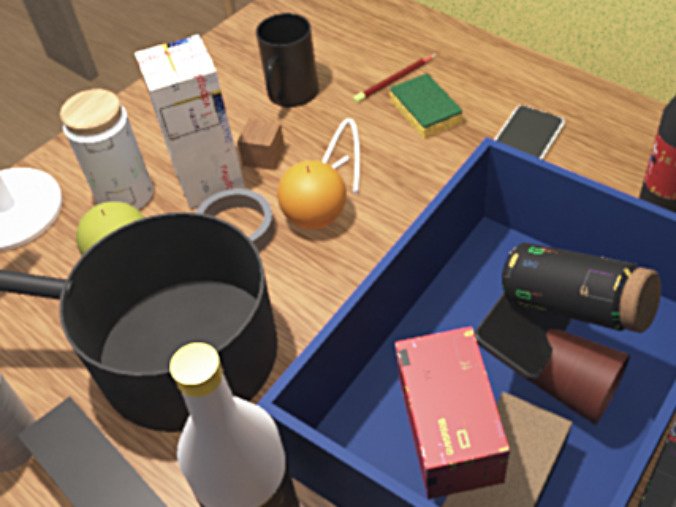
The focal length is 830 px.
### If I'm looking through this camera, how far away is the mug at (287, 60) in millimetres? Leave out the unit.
1093

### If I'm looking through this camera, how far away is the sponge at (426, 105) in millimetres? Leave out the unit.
1096

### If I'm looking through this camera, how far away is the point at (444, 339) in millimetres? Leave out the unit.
737

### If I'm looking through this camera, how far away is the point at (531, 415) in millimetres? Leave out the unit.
770

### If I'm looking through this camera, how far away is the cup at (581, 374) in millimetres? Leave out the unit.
764

